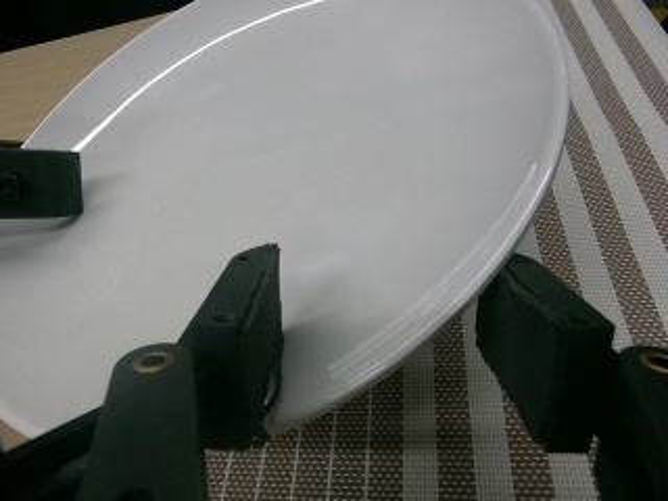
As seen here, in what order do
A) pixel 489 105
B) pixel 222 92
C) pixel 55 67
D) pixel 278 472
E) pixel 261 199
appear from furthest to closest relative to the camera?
1. pixel 55 67
2. pixel 222 92
3. pixel 278 472
4. pixel 261 199
5. pixel 489 105

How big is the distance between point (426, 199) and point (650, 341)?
112 mm

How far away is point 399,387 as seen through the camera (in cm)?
16.7

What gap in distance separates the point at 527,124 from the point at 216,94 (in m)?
0.128

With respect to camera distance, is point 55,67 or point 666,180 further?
point 55,67

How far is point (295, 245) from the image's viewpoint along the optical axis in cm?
11.3

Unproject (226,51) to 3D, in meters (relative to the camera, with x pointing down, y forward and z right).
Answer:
(-0.085, 0.192, -0.045)

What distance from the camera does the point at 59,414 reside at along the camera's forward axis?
0.090 m

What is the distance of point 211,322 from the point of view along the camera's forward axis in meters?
0.069

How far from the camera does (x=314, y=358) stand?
0.085 meters

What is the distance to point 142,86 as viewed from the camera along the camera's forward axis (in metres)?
0.198

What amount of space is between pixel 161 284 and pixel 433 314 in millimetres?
80

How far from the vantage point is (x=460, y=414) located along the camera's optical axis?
6.13 inches

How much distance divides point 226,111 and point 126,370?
131mm

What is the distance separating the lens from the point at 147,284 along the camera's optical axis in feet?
0.419

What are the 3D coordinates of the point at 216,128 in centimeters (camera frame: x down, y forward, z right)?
(-4.6, 17.2, -4.4)

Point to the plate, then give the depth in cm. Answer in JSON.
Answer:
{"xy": [318, 136], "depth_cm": 14.5}

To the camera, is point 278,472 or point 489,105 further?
point 278,472
